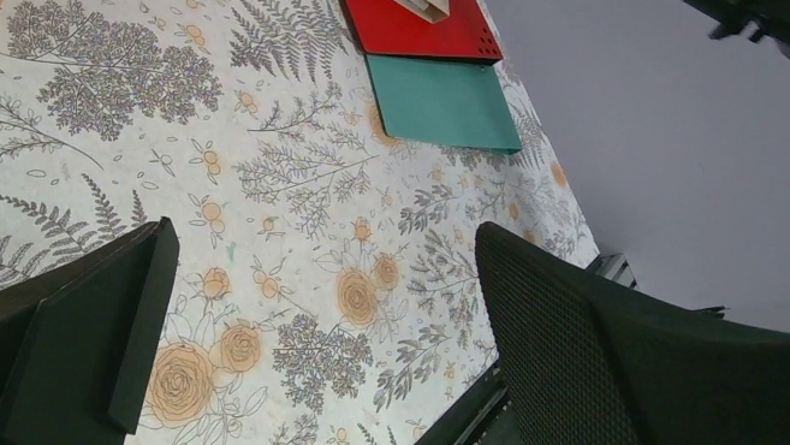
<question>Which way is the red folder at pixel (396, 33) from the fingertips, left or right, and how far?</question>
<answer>70 mm right</answer>
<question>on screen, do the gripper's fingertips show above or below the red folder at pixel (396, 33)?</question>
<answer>below</answer>
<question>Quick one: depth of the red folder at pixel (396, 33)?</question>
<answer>about 527 mm</answer>
